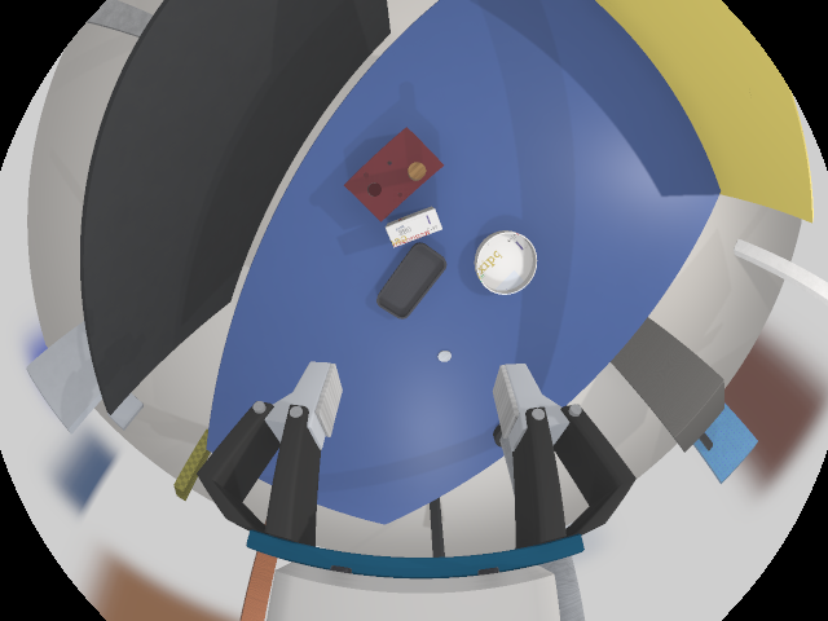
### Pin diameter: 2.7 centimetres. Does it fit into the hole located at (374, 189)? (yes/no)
No

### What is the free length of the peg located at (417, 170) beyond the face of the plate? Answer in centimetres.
4.5 centimetres

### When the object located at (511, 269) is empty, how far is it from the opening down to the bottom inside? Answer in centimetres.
1.2 centimetres

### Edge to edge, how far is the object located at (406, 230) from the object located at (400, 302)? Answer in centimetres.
1.3 centimetres

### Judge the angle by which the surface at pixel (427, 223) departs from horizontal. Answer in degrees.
0 deg

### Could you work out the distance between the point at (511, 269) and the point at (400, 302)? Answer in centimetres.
17.0 centimetres

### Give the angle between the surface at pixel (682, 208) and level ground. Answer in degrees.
0 deg

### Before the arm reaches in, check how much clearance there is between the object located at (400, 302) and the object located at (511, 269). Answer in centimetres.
4.1 centimetres

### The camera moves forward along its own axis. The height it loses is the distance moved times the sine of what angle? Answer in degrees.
65 deg

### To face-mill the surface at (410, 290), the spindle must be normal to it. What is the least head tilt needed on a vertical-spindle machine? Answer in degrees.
0 deg

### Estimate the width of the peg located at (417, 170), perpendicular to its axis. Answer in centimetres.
1.8 centimetres

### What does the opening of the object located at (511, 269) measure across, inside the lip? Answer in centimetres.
8.8 centimetres

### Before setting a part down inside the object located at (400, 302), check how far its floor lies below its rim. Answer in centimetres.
0.8 centimetres

